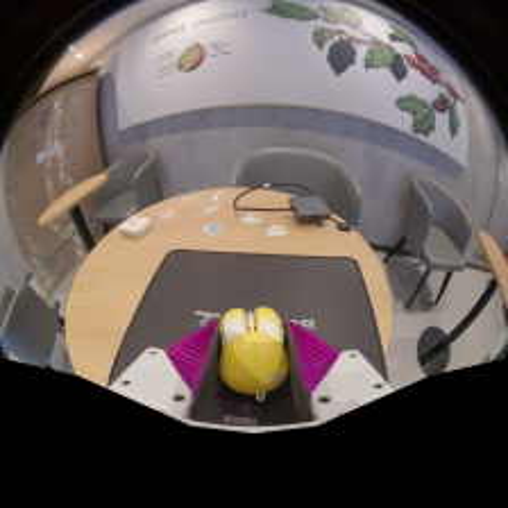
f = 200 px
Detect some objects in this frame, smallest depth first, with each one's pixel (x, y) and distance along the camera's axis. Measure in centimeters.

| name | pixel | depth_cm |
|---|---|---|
| round wooden table | [107, 289] | 24.7 |
| black desk mat | [189, 291] | 24.8 |
| small white box | [134, 227] | 34.2 |
| sticker | [275, 230] | 35.6 |
| sticker | [214, 227] | 36.4 |
| sticker | [250, 218] | 38.7 |
| gray chair | [327, 178] | 98.0 |
| gray chair | [132, 184] | 150.4 |

